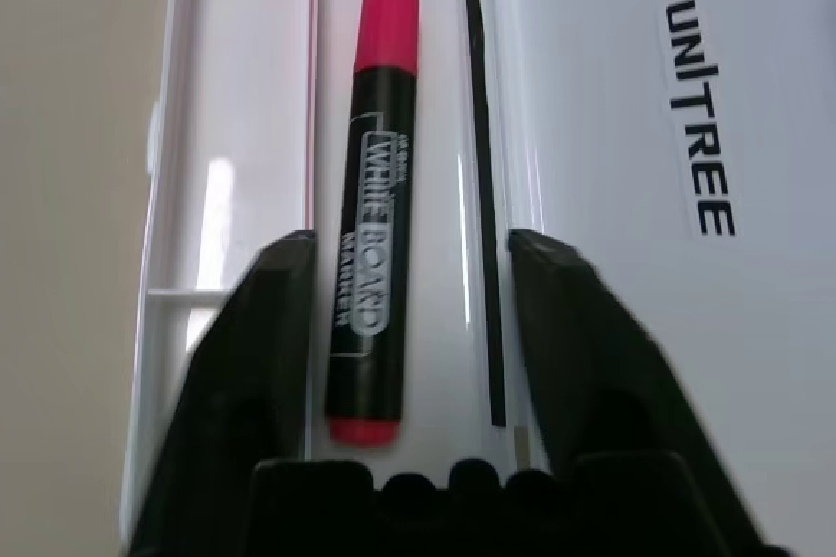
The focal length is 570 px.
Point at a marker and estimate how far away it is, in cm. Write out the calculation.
Pixel: (370, 300)
Edges: (342, 209), (408, 212)
Apparent size = √((408 - 342)² + (212 - 209)²) = 66 px
True size ≈ 1.6 cm
Distance from the camera = focal length · true size / apparent size = 570 · 1.6 / 66 = 13.8 cm
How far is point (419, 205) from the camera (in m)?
0.150
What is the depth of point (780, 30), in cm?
10.7
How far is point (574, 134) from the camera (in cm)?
13.9
